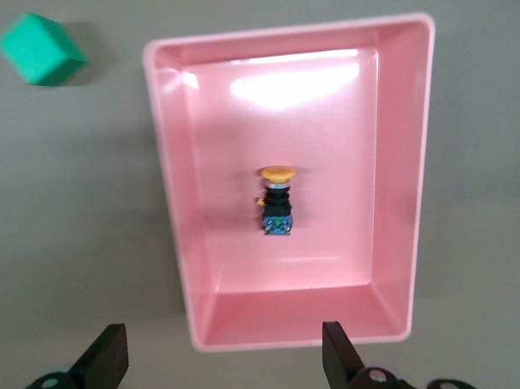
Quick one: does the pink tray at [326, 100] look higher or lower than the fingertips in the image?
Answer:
higher
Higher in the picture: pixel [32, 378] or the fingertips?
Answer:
the fingertips
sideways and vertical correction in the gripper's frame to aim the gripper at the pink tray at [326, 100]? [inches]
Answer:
4.1 inches right; 6.1 inches up
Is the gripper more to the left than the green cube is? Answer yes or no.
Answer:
no
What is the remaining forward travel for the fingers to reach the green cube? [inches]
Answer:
approximately 7.5 inches
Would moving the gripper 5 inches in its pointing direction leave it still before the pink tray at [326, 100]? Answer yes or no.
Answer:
yes
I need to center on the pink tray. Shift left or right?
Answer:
right
